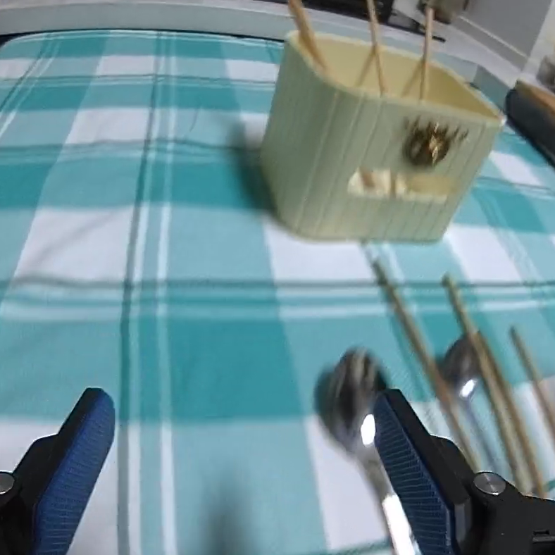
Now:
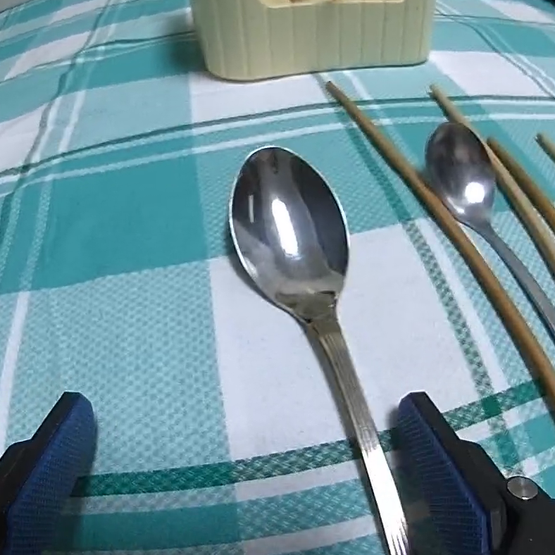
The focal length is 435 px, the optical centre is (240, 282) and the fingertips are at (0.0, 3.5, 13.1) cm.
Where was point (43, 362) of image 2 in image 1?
[197, 491]
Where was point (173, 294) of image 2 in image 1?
[285, 447]
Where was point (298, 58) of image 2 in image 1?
[356, 229]
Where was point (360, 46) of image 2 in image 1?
[401, 227]
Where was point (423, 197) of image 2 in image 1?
[435, 382]
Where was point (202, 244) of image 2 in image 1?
[299, 408]
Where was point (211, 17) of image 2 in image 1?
[303, 181]
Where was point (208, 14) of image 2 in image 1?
[301, 177]
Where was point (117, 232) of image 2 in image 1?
[235, 386]
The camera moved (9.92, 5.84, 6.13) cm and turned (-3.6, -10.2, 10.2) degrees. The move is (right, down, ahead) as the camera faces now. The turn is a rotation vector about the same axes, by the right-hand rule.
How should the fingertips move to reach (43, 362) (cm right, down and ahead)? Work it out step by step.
Same point in image 1: (197, 491)
Lens distortion: large, but it mostly cancels out here
With the camera's turn undone = (197, 491) rotated by (3.6, 10.2, -10.2) degrees = (309, 457)
Parallax in x = 309 - 43 = 266 px
Pixels from centre = 309 - 240 = 69 px
Depth = (focal length * move right - pixels from centre * move ahead) / parallax = (435 * 9.92 - 69 * 6.13) / 266 = (4315.2 - 422.97) / 266 = 3892.23 / 266 = 14.6 cm
Right of the camera ≈ -7.3 cm
Down from the camera ≈ 3.0 cm
Offset = (right, down, depth) - fingertips = (-7.3, 3.0, 14.6) - (0.0, 3.5, 13.1) = (-7.3, -0.5, 1.5) cm
Would the fingertips close on that exact spot? no
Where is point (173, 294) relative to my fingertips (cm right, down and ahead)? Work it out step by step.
Same point in image 1: (285, 447)
Lens distortion: small
With the camera's turn undone = (285, 447) rotated by (3.6, 10.2, -10.2) degrees = (391, 405)
Parallax in x = 391 - 173 = 218 px
Pixels from centre = 391 - 240 = 151 px
Depth = (focal length * move right - pixels from centre * move ahead) / parallax = (435 * 9.92 - 151 * 6.13) / 218 = (4315.2 - 925.63) / 218 = 3389.57 / 218 = 15.5 cm
Right of the camera = (x - centre x) * depth / focal length = (173 - 240) * 15.5 / 435 = -2.4 cm
Down from the camera = (y - centre y) * depth / focal length = (294 - 282) * 15.5 / 435 = 0.4 cm
Offset = (right, down, depth) - fingertips = (-2.4, 0.4, 15.5) - (0.0, 3.5, 13.1) = (-2.4, -3.1, 2.4) cm
Would the fingertips close on that exact spot? no
